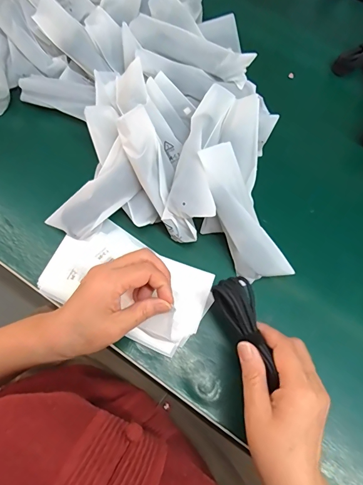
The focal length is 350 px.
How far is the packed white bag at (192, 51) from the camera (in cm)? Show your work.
Opposite edges: (130, 22), (245, 70)
Real size ≈ 15.2 cm
Size in the image = √((245 − 130)² + (70 − 22)²) = 125 px
Depth = focal length × real size ÷ size in the image = 350 × 15.2 ÷ 125 = 42.6 cm
